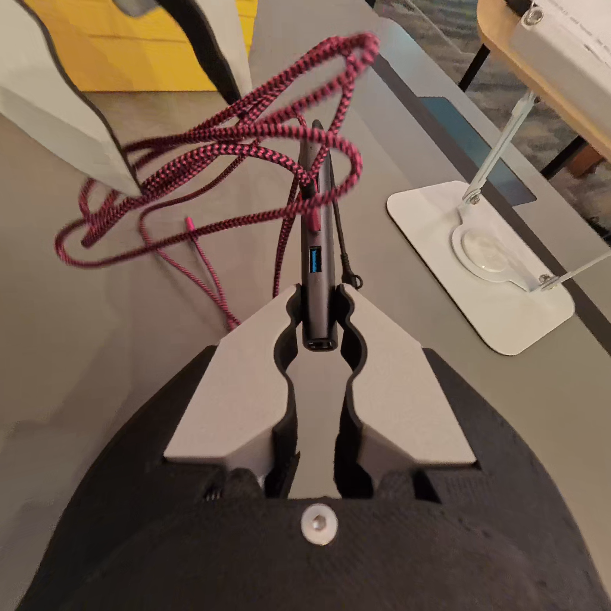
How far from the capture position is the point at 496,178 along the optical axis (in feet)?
1.502

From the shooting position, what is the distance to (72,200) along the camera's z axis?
0.266 meters

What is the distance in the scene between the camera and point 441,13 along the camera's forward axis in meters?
3.098

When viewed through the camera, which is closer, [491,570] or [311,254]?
[491,570]

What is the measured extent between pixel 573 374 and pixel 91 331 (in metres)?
0.443

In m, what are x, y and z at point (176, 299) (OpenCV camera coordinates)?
(-0.101, -0.004, 0.243)

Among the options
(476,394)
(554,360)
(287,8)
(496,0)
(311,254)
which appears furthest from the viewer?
(287,8)

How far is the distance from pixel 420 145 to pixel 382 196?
15.0 centimetres

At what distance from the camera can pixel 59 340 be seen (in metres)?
0.209

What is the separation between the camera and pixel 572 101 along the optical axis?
0.700 ft

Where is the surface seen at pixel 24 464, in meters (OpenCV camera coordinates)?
(-0.158, 0.090, 0.173)

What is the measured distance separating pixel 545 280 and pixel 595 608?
36.8 centimetres

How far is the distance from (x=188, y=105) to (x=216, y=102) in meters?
0.035

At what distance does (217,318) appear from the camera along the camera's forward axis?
0.243m

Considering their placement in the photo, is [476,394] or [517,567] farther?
[476,394]

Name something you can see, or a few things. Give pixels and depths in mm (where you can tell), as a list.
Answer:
- pink plug [314, 223]: 135 mm
- yellow bin [134, 45]: 313 mm
- cable [231, 146]
- slim grey USB hub [316, 285]: 128 mm
- instruction sheet [599, 37]: 201 mm

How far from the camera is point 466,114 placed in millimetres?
538

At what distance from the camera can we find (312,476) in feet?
0.660
